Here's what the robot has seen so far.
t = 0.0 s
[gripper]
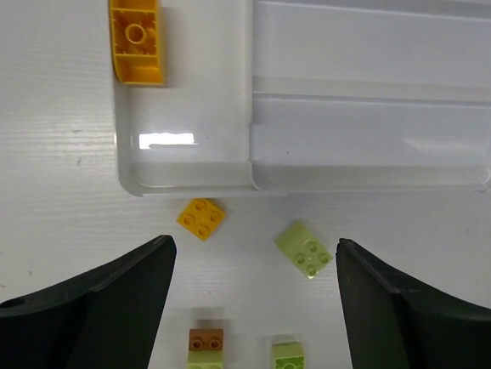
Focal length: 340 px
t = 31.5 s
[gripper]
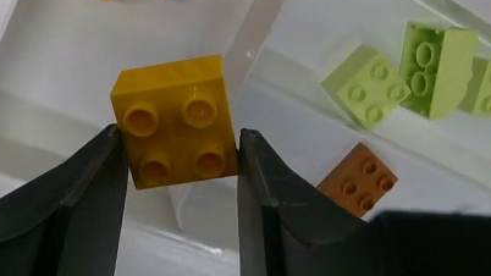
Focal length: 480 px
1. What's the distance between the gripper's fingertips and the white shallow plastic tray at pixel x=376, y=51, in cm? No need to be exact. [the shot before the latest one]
25
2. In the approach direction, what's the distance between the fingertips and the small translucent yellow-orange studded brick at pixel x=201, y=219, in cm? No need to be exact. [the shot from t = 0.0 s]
10
